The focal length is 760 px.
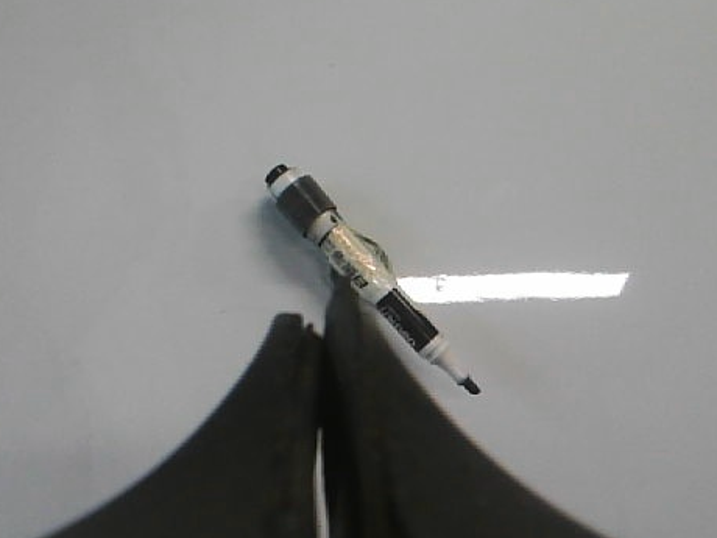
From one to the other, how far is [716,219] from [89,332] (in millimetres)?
309

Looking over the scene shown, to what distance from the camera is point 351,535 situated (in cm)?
8.6

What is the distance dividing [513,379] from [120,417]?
0.18 m

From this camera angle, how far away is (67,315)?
0.36 m

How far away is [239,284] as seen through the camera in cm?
37.2

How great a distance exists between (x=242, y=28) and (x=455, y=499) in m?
0.35

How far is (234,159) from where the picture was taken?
0.38 m

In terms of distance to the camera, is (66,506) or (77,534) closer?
(77,534)

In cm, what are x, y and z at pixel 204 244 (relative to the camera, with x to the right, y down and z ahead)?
(-7.5, -1.2, 37.3)

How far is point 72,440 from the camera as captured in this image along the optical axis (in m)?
0.36

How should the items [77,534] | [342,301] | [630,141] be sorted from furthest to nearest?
[630,141] > [342,301] > [77,534]

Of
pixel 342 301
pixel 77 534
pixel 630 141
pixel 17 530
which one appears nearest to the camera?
pixel 77 534

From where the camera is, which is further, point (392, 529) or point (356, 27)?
point (356, 27)

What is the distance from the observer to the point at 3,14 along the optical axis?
38.0 cm

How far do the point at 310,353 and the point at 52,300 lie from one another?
0.28 m

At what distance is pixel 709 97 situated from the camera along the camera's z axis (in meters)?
0.39

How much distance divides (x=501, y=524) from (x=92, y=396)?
0.33m

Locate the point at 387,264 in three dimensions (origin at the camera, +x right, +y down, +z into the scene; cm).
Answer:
(1.4, -0.2, 36.7)

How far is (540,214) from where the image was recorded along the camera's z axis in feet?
1.25

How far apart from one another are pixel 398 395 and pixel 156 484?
0.03 m

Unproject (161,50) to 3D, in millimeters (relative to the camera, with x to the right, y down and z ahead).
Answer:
(-101, -112, 382)

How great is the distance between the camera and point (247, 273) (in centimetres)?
37.2

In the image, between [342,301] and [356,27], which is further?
[356,27]
